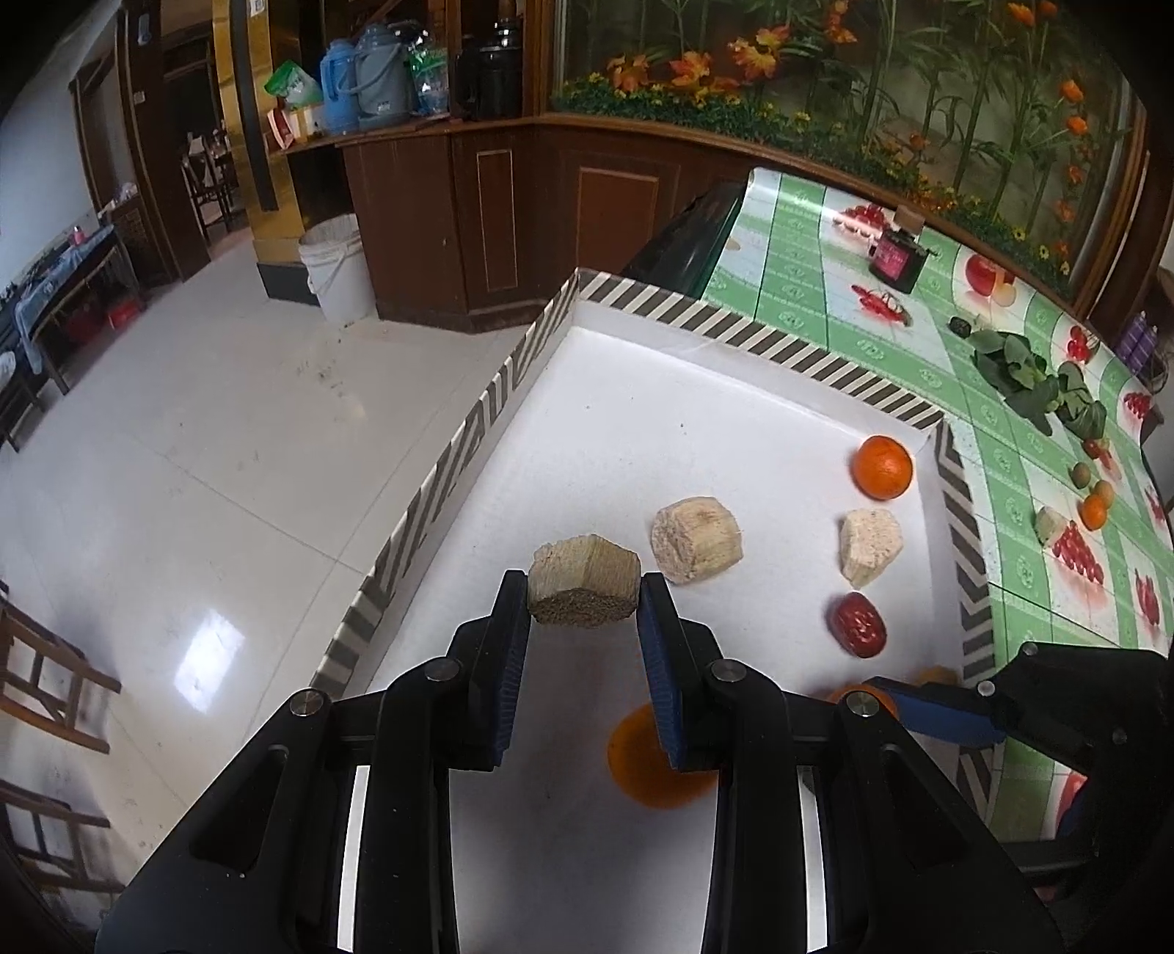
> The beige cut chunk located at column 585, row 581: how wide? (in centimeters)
About 2.8 cm across.
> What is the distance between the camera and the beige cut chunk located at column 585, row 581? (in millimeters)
106 mm or so.
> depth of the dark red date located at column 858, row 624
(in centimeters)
14.0 cm or so.
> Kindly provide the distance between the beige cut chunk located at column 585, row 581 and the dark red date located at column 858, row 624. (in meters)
roughly 0.111 m
